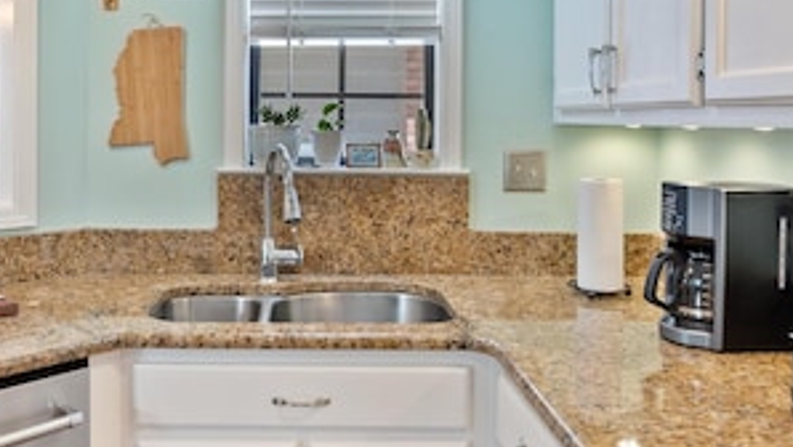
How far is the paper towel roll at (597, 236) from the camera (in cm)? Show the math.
Edge pixels: (601, 177), (600, 295)
Real size: about 29.7 cm
Size in pixels = sqrt((601 - 600)^2 + (295 - 177)^2) = 118 px
Focal length: about 790 px
Distance from the camera = focal length * real size / size in pixels = 790 * 29.7 / 118 = 198.8 cm
